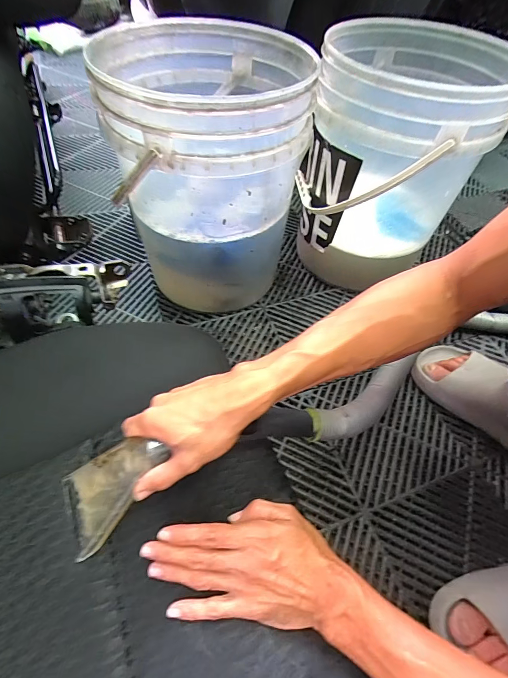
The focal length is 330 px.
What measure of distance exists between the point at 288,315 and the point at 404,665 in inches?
20.30

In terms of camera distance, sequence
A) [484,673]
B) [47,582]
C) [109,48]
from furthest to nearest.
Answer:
[109,48], [47,582], [484,673]

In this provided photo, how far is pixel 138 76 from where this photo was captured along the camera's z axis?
519 mm

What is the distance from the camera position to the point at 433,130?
43.9cm

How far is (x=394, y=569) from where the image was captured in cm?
43.5

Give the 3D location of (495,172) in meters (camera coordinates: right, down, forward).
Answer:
(0.800, -0.551, 1.103)

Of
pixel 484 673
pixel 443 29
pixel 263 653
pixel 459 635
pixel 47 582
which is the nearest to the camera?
pixel 484 673

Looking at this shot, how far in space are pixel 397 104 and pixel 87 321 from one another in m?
0.49

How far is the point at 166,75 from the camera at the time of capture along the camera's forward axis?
54.4cm

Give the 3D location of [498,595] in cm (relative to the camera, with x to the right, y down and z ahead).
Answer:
(28.2, 29.5, 38.4)

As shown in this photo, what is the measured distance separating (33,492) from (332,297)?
23.34 inches

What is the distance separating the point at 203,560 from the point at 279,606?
78 mm

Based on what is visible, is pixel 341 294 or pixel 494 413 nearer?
pixel 494 413

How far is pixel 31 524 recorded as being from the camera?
0.36 metres

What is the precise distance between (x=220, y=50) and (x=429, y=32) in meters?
0.35

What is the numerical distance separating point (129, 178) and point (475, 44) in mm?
598

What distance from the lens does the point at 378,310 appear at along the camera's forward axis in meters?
0.33

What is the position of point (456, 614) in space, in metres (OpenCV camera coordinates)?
(0.235, 0.320, 0.386)

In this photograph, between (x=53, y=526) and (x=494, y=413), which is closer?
(x=53, y=526)

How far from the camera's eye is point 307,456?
514mm

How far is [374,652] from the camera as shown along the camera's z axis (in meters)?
0.27

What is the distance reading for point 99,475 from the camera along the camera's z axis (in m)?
0.35

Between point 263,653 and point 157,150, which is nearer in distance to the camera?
point 263,653
